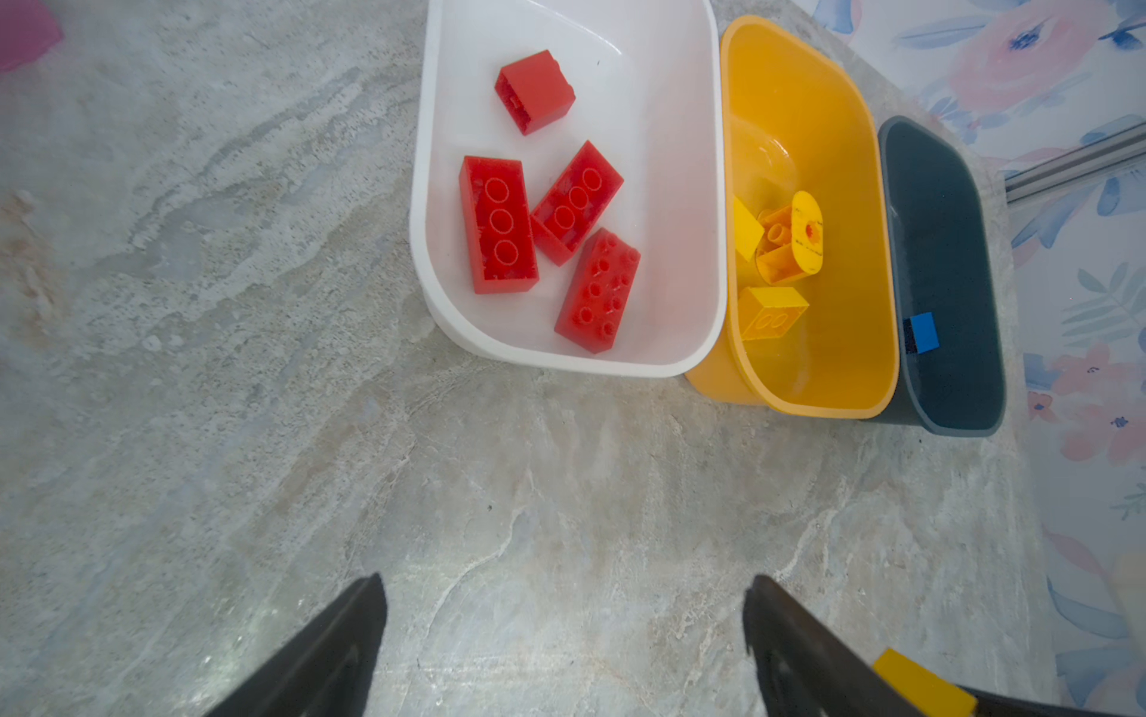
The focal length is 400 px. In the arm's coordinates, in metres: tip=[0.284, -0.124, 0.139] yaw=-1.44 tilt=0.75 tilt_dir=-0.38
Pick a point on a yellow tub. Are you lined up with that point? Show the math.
Yellow tub: pixel (797, 118)
Going straight down, the gripper lands at: (456, 514)
Gap right in the image ≈ 0.256 m
Gap up in the image ≈ 0.279 m
Image right, in the arm's axes = (cos(yaw), sin(yaw)) = (cos(-1.44), sin(-1.44)) = (0.130, -0.991)
Image up, in the arm's axes = (-sin(yaw), cos(yaw)) = (0.991, 0.130)
Move = gap right * image right + gap up * image up = 0.256 * (0.130, -0.991) + 0.279 * (0.991, 0.130) = (0.310, -0.217) m
New position = tip + move = (0.284, -0.124) + (0.310, -0.217) = (0.594, -0.341) m
Distance to move = sqrt(0.310^2 + (-0.217)^2) = 0.378 m
Lined up (within 0.02 m)? 0.378 >= 0.02, so no
